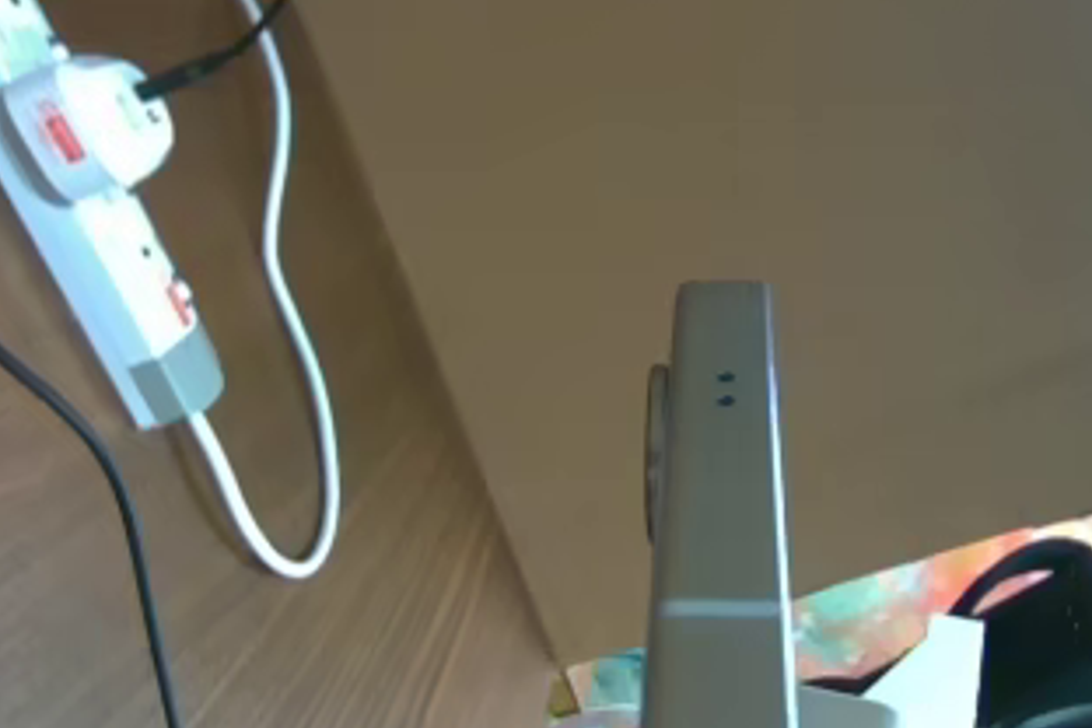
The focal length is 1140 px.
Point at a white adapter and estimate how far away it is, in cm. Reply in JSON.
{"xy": [75, 155], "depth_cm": 42.8}
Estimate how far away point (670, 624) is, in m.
0.082
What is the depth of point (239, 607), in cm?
53.5
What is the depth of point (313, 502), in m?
0.640
